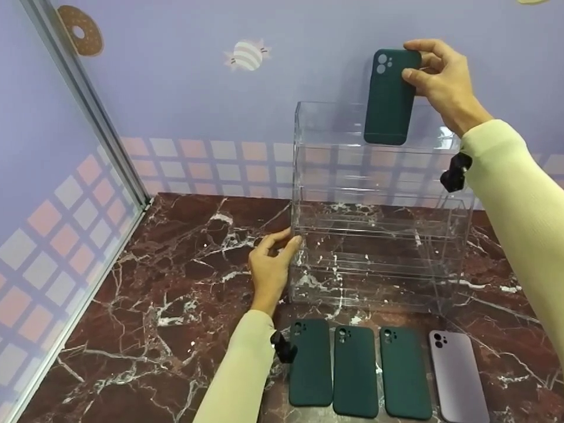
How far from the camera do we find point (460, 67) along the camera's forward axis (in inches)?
16.77

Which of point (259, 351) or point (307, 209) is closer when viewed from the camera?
point (259, 351)

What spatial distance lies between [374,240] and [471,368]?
12.64 inches

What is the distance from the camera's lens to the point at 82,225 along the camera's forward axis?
28.71 inches

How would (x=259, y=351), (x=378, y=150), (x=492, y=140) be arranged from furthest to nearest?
1. (x=378, y=150)
2. (x=259, y=351)
3. (x=492, y=140)

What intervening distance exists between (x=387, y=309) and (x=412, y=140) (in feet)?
1.26

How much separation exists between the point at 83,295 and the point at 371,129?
73.4 centimetres

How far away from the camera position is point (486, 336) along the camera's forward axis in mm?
562

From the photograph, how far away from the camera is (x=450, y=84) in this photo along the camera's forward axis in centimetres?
41.9

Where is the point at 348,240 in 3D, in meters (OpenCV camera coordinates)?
(0.162, 0.070, 0.744)

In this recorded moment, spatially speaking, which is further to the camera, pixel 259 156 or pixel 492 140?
pixel 259 156

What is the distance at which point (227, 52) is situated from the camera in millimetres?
615

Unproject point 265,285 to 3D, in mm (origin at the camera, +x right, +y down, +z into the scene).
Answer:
(-27, 124, 517)

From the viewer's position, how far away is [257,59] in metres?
0.61

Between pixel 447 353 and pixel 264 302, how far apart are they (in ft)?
1.15

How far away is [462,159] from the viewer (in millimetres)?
407

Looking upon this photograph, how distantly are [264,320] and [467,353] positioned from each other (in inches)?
14.85

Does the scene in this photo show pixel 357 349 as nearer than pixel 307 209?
Yes

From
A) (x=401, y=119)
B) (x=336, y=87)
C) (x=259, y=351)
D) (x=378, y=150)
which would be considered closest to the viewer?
(x=259, y=351)

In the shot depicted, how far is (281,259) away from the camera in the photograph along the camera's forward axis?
543 mm

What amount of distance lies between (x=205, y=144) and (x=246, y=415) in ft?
1.94

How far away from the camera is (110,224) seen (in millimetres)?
817

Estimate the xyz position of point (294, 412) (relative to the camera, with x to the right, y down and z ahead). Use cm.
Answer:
(2.1, 33.2, 50.2)
